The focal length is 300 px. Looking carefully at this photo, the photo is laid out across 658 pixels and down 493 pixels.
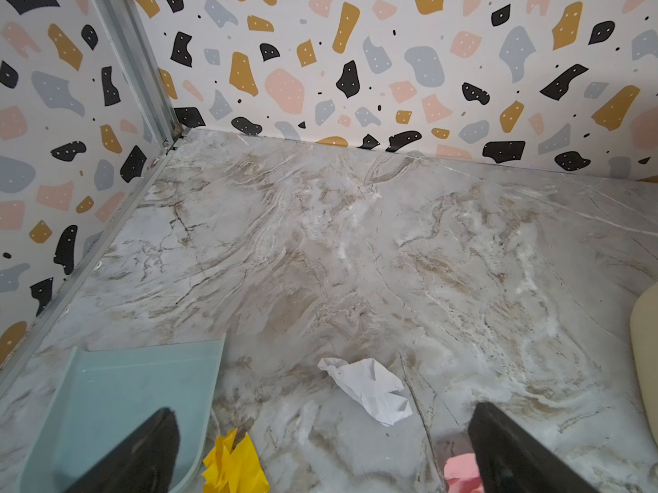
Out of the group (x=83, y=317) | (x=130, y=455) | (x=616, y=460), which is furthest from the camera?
(x=83, y=317)

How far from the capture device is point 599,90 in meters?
0.390

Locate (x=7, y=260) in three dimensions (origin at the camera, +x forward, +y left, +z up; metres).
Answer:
(0.295, 0.325, -0.013)

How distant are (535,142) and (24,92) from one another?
2.045 feet

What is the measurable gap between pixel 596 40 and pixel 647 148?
18.4cm

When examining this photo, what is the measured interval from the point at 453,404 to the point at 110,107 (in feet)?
1.685

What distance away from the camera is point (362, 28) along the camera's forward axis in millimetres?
372

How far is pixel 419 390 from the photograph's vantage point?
25.3 centimetres

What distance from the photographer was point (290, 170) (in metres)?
0.417

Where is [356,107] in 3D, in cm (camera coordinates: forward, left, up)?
(44.2, -3.9, 18.7)

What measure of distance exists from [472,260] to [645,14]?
0.996 feet

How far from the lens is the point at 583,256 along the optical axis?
1.136ft

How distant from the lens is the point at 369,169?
42.5 centimetres

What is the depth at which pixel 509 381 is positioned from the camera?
260 millimetres

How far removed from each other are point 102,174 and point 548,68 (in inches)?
22.96

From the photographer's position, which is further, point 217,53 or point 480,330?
point 217,53

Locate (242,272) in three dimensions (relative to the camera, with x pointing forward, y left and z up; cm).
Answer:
(31.7, 9.2, -2.7)

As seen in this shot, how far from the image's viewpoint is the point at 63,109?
1.099 feet

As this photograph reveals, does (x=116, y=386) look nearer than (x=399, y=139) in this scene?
Yes

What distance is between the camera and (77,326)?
0.901 ft

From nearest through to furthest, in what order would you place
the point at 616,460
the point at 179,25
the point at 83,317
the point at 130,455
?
1. the point at 130,455
2. the point at 616,460
3. the point at 83,317
4. the point at 179,25

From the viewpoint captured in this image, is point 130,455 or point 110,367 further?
point 110,367

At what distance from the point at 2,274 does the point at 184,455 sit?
0.259 metres
